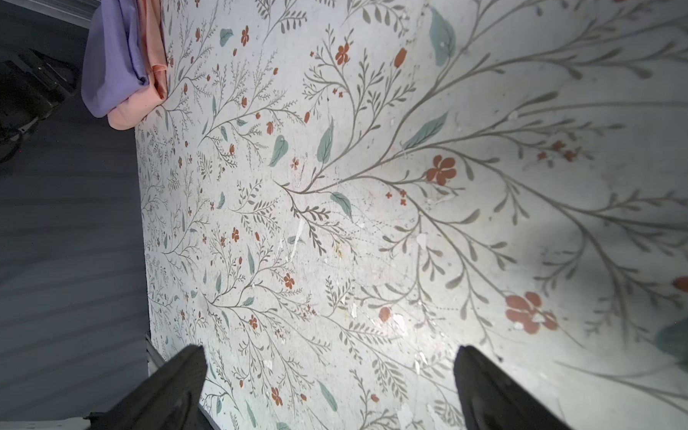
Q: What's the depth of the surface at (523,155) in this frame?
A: around 12.1 cm
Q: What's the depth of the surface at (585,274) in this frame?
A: around 11.1 cm
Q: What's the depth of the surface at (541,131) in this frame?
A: around 11.7 cm
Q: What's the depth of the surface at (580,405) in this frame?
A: around 11.5 cm
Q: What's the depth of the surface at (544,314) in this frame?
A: around 12.1 cm
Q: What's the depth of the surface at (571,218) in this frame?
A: around 11.3 cm
